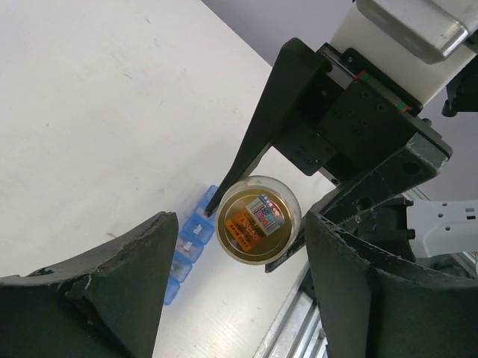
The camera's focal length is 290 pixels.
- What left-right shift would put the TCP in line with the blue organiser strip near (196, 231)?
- 5.7cm left
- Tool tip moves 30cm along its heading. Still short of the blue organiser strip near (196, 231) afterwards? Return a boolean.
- false
